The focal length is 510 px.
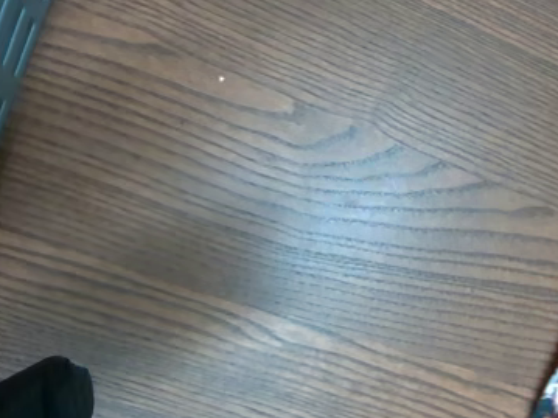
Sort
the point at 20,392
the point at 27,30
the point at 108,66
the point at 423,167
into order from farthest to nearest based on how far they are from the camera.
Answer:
1. the point at 423,167
2. the point at 108,66
3. the point at 27,30
4. the point at 20,392

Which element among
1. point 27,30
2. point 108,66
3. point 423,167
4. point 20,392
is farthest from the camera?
point 423,167

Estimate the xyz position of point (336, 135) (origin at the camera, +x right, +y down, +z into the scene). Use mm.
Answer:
(35, -44, 300)

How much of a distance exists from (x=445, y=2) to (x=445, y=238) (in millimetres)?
149

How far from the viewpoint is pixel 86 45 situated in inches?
11.03

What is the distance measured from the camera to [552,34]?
31.9 centimetres

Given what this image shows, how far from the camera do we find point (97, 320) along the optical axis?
0.28m

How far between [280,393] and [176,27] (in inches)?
8.57

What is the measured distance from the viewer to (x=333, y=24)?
0.30 meters

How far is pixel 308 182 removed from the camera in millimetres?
298

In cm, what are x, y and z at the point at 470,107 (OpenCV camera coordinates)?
(12.2, -6.4, 31.1)

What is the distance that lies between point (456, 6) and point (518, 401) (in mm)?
260

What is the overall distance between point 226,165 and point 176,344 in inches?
4.09

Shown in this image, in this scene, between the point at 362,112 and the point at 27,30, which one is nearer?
the point at 27,30

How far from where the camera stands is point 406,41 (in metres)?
0.30

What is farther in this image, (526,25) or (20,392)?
(526,25)

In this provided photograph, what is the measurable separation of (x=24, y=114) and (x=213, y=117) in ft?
0.32

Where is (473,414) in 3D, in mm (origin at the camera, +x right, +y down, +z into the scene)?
(125, 132, 314)

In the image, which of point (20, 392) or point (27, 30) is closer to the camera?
point (20, 392)

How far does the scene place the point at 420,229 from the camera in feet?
1.01

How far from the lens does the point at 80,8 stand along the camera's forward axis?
11.00 inches

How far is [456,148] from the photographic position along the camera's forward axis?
310 millimetres

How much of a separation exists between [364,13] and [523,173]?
145mm
